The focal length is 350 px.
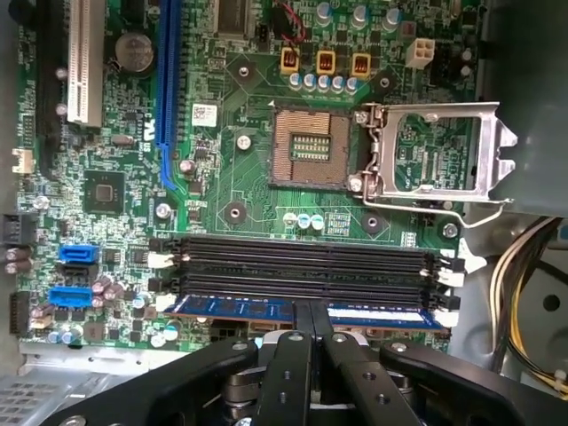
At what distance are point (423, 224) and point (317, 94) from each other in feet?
0.296

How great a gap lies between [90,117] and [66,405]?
5.69 inches

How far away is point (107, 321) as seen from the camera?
0.638 ft

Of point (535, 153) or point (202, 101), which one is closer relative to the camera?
point (535, 153)

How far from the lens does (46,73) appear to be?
0.175 meters

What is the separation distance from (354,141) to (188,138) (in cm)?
8.8

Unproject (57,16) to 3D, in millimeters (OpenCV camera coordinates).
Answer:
(-114, -101, 174)

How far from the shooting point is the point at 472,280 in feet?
0.665

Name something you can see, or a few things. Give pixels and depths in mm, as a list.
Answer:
- open socket (311, 146): 186 mm
- ram (277, 309): 178 mm
- motherboard (223, 186): 189 mm

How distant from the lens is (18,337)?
19.4 centimetres

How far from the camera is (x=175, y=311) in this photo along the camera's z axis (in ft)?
0.564

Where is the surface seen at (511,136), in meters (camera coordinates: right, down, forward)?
(0.105, -0.037, 0.161)

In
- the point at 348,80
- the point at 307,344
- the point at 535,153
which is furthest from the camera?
the point at 348,80

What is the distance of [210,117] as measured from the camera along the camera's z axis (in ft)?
0.608

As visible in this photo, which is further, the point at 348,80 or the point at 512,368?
the point at 512,368

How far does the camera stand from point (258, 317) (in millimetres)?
172

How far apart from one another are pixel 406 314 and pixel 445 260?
0.034m

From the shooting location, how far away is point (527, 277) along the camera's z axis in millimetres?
192
